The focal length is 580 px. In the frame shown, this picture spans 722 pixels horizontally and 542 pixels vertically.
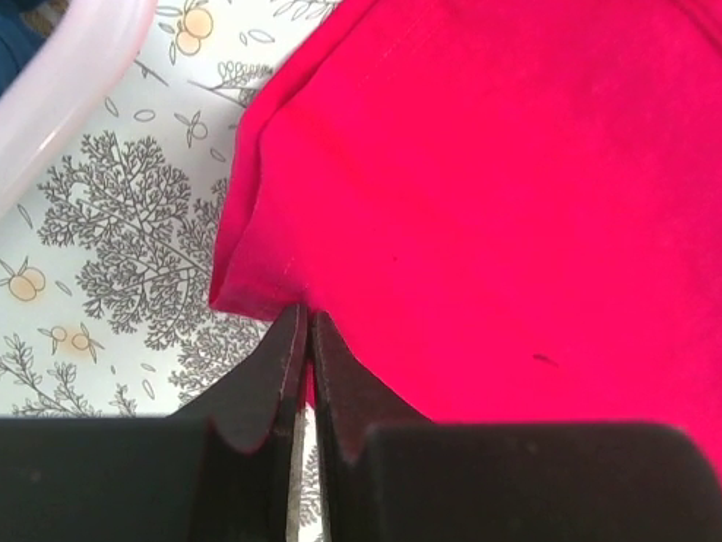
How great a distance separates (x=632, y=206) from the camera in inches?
9.46

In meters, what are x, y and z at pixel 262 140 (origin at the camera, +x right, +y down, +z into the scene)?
(-0.035, -0.046, 0.198)

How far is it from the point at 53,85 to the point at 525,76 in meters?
0.17

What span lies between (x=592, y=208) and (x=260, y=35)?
0.15 metres

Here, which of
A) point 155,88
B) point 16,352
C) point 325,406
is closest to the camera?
point 325,406

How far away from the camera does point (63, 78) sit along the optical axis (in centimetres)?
9.5

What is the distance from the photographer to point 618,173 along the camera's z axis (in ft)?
0.77

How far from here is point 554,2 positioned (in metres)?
0.21

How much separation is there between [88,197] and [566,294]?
0.20m

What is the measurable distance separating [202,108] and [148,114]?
0.02 metres

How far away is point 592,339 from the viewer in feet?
0.84

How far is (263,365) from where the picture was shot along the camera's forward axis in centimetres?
10.2

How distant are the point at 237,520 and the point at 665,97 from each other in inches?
9.24

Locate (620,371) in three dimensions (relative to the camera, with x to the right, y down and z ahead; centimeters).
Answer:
(11.4, 4.4, 26.4)

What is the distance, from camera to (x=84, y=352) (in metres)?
0.22

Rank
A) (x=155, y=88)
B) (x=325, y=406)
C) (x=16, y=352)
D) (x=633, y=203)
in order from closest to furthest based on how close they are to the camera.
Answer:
(x=325, y=406)
(x=155, y=88)
(x=16, y=352)
(x=633, y=203)

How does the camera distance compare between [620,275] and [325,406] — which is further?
[620,275]

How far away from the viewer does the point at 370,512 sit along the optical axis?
37 mm

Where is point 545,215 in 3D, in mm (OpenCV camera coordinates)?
(74, -22, 236)

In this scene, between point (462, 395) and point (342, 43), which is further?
point (462, 395)

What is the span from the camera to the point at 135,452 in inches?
1.26

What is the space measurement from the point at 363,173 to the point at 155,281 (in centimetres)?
9.0
